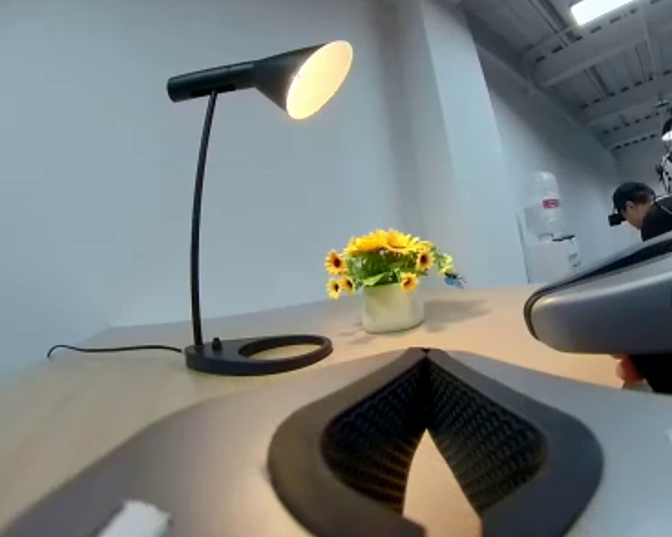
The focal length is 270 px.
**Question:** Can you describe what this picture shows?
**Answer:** A gripper is in front of a light wooden table holding a lit black desk lamp and a pot of yellow flowers, with a person in a dark cap in the background at the right.

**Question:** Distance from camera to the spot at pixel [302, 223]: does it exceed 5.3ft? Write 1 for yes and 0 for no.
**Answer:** 0

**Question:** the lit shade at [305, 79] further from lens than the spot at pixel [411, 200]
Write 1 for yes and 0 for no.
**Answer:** 0

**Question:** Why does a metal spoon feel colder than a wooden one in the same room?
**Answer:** Metal conducts heat away from your hand faster than wood does.

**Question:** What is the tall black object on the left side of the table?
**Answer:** A desk lamp

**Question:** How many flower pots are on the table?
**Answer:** Just one

